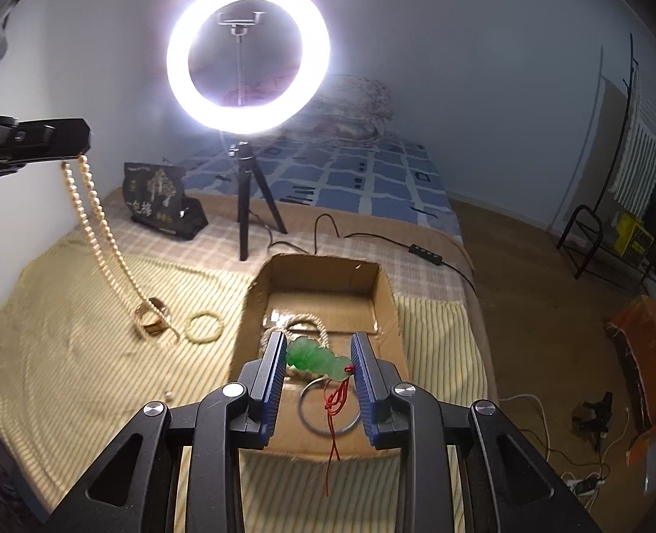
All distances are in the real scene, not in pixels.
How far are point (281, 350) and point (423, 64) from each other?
1632 millimetres

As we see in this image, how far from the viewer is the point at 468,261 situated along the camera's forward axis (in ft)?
1.775

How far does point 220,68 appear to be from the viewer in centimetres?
30.1

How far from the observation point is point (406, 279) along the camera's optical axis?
453 millimetres

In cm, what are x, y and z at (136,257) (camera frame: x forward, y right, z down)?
(42.7, -37.0, -1.9)

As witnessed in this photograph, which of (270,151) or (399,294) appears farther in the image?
(270,151)

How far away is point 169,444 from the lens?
0.054m

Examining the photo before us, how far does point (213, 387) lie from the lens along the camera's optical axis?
10.81 inches

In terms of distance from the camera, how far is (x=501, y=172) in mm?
1395

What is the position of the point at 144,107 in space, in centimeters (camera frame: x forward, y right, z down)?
(61.3, -59.6, -52.7)

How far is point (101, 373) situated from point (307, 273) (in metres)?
0.341

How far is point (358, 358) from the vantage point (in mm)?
100

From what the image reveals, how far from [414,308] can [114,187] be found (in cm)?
87.7

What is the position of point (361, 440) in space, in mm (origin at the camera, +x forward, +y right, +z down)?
(241, 37, 184)

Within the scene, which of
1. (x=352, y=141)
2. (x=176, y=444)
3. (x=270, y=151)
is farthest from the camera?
(x=352, y=141)

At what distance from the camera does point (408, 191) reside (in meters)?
0.801

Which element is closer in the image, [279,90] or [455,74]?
[279,90]

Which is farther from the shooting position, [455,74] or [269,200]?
[455,74]

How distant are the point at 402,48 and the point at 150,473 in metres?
1.689

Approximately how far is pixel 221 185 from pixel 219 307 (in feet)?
1.499

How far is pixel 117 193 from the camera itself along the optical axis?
60.1cm

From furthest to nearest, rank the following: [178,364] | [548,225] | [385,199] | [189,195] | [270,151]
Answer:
1. [548,225]
2. [270,151]
3. [385,199]
4. [189,195]
5. [178,364]

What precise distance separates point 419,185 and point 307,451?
33.70 inches
